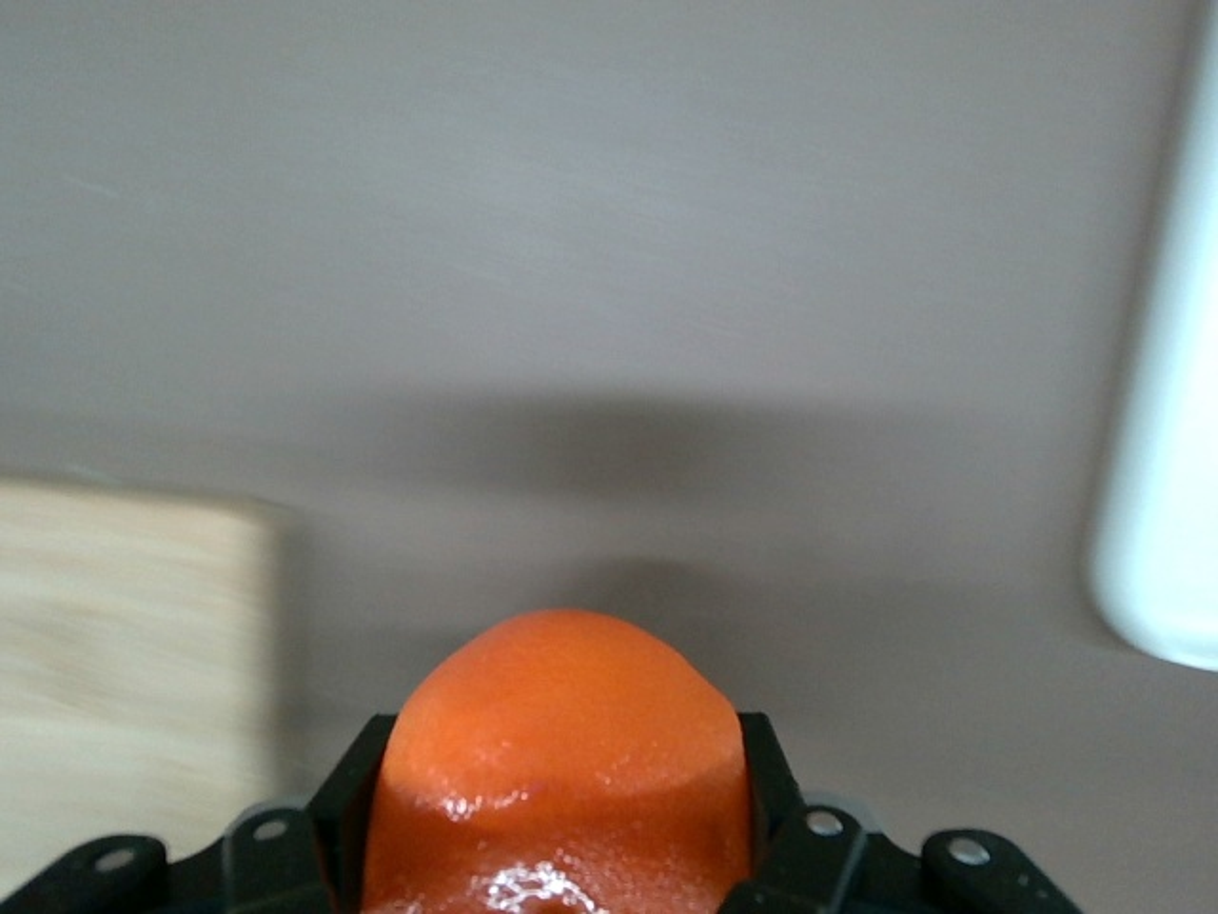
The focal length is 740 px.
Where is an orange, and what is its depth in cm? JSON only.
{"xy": [564, 762], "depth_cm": 11.6}
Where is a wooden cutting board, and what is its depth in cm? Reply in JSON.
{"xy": [137, 595], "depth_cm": 22.2}
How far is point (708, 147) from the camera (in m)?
0.21
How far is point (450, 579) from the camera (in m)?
0.24
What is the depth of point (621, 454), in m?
0.23
